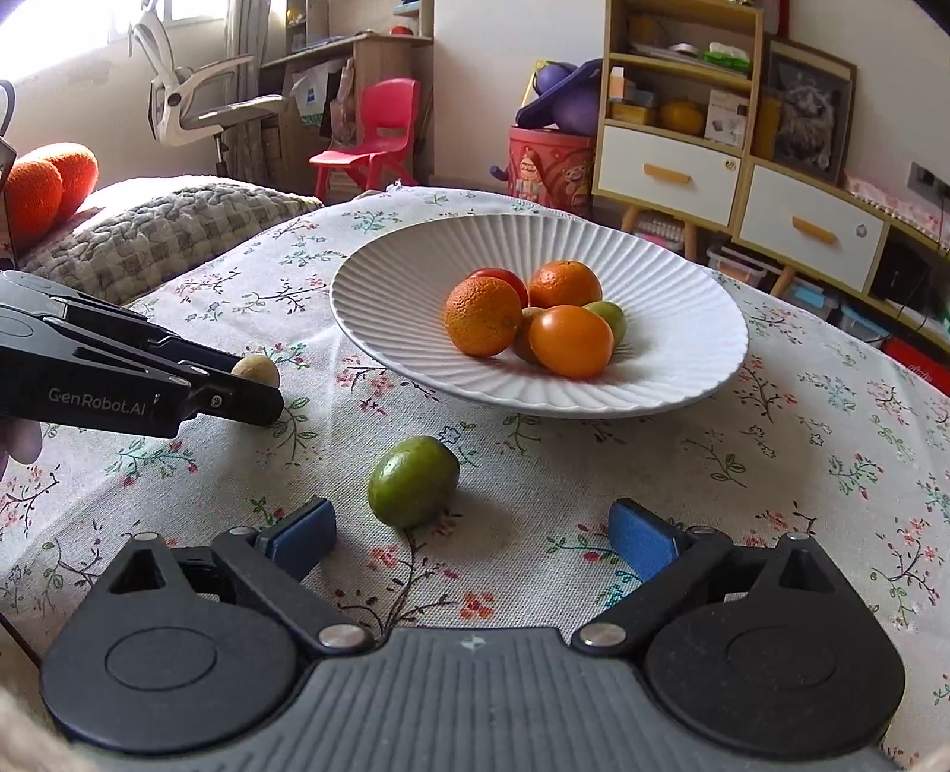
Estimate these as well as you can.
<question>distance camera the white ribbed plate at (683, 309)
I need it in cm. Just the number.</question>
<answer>22.0</answer>
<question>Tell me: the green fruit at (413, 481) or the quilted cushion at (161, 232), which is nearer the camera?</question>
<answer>green fruit</answer>
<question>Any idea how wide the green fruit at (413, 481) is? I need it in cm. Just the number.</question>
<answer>3.3</answer>
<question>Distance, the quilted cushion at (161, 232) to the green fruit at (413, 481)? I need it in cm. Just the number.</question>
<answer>38.4</answer>
